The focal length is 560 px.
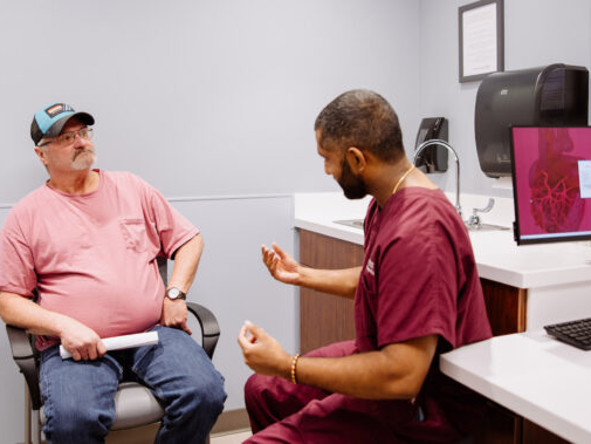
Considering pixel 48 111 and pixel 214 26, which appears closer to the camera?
pixel 48 111

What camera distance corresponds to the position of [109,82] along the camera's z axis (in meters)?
2.38

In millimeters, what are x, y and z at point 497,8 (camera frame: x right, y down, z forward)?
(895, -941, 2475)

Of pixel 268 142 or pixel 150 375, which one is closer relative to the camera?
pixel 150 375

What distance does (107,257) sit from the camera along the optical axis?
193cm

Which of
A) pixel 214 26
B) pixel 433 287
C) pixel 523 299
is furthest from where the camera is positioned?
pixel 214 26

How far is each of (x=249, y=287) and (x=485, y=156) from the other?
1204 mm

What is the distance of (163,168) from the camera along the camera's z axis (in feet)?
8.18

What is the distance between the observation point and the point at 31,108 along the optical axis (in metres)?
2.28

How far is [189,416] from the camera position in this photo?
1679 millimetres

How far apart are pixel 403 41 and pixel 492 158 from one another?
3.20 feet

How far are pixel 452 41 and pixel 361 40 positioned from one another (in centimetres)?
45

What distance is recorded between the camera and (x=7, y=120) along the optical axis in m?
2.25

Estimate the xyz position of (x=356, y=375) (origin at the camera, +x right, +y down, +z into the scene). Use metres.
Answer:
(0.12, 0.30, 1.09)

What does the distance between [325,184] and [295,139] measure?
275mm

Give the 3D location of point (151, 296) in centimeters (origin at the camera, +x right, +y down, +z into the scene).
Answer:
(-50, 26, 196)

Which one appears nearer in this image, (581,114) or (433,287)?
(433,287)

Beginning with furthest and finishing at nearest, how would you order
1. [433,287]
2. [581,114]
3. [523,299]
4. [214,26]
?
[214,26]
[581,114]
[523,299]
[433,287]

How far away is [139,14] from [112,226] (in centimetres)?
98

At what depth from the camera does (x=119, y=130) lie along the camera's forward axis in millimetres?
2413

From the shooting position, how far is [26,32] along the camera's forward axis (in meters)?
2.25

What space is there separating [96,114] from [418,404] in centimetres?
181

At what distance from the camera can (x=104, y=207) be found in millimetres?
2013
